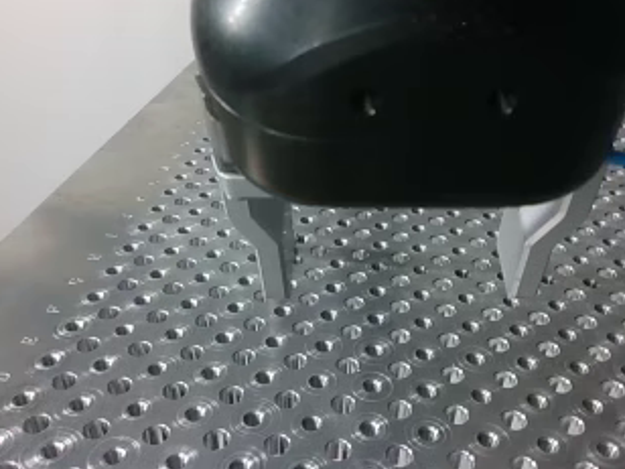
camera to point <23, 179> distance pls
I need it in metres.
1.421 m, roughly.
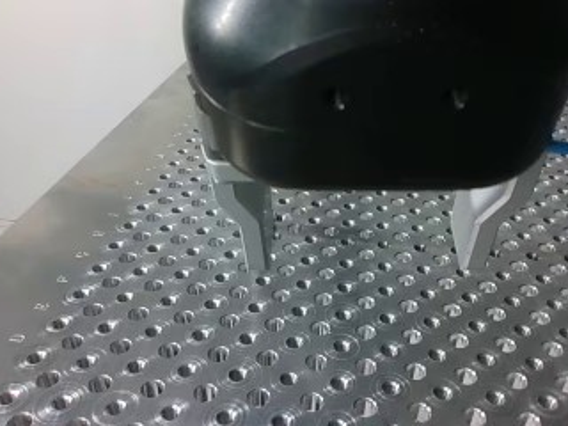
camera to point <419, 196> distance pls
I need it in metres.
0.337 m, roughly.
